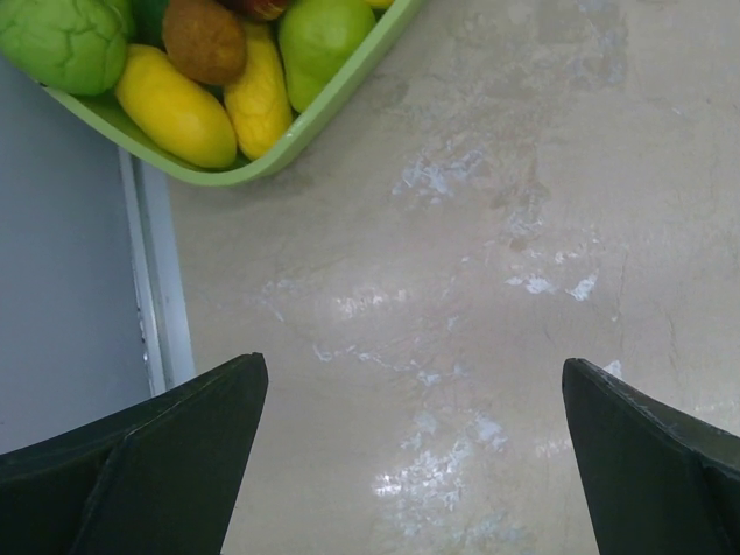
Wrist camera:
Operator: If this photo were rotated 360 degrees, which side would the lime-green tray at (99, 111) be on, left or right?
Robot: Left.
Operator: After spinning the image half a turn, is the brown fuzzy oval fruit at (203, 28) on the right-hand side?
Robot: Yes.
